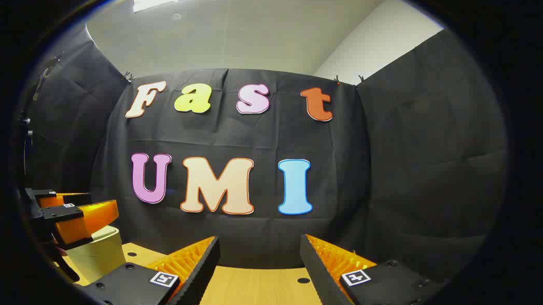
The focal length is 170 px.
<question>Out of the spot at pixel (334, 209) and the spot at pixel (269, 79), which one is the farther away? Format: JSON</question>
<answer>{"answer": "spot at pixel (269, 79)"}</answer>
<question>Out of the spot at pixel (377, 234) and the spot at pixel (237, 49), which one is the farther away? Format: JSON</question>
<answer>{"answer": "spot at pixel (237, 49)"}</answer>
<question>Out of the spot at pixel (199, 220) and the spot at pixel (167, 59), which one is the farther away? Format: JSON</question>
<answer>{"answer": "spot at pixel (167, 59)"}</answer>
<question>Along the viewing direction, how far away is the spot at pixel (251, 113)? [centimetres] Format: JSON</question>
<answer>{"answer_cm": 91.4}</answer>
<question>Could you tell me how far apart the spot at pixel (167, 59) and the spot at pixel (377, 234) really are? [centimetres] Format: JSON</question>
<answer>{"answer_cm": 325.0}</answer>
